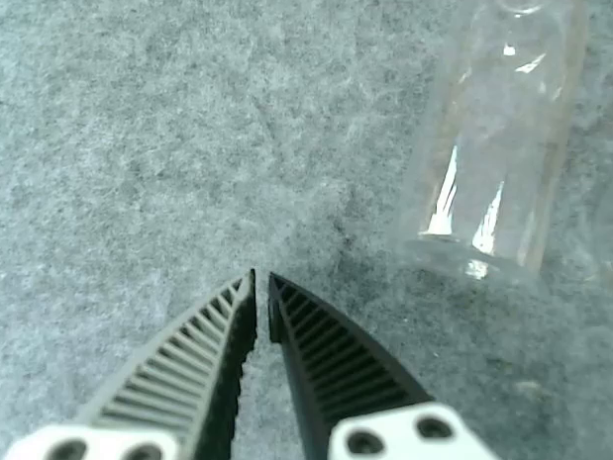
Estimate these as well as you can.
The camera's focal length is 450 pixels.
From the lens, the spot at pixel [392, 343] is about 5.4 inches away.
The estimated depth of the spot at pixel [436, 255] from the camera is 5.6 inches.
From the spot at pixel [523, 385] to the spot at pixel [500, 280] it is 1.2 inches.
The distance between the lens and the spot at pixel [500, 280] is 5.4 inches.
